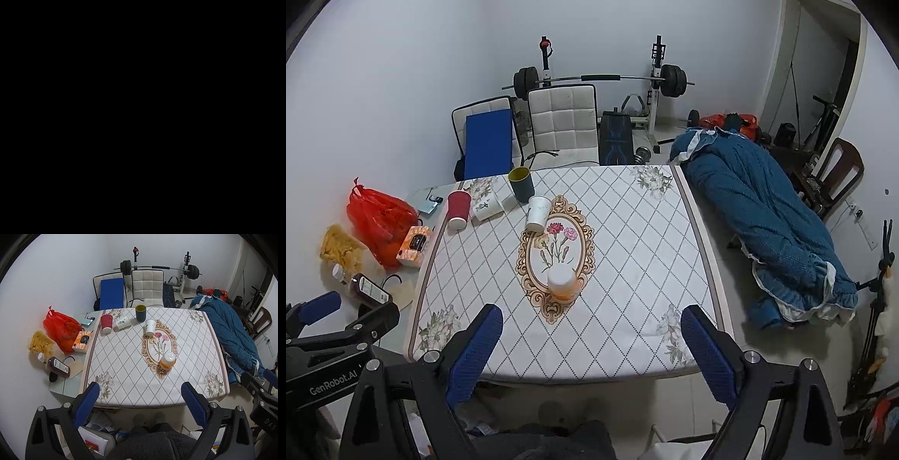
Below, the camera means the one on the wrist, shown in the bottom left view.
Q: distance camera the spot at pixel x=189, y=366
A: 56.0cm
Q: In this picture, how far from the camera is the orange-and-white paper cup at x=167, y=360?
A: 49.1cm
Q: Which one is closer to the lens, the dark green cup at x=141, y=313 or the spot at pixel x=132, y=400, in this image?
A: The spot at pixel x=132, y=400
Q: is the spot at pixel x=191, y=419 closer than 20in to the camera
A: Nope
